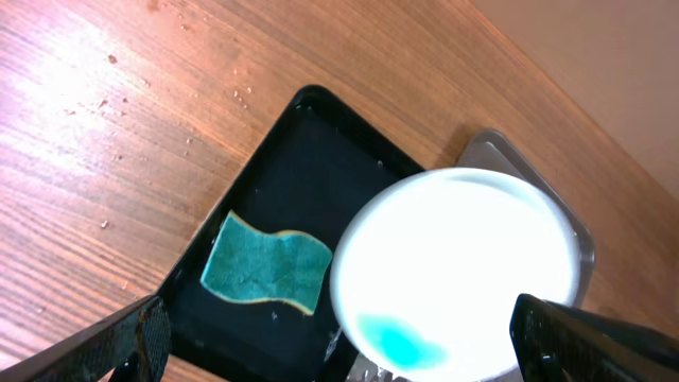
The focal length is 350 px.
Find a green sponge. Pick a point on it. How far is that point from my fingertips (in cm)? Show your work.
Where the fingertips would meet: at (337, 313), depth ≈ 9.5 cm
Green sponge: at (265, 266), depth ≈ 30.7 cm
Ahead = object depth - fingertip depth = 30.7 - 9.5 = 21.2 cm
Right of the fingertips ≈ -6.6 cm
Down from the fingertips ≈ 3.3 cm
Total distance = sqrt(ahead^2 + right^2 + down^2) = sqrt(21.2^2 + (-6.6)^2 + 3.3^2) = 22.4 cm
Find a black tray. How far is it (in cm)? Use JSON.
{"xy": [324, 163], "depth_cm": 37.5}
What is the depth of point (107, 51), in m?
0.303
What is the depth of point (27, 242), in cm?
26.6
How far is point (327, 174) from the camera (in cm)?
37.5
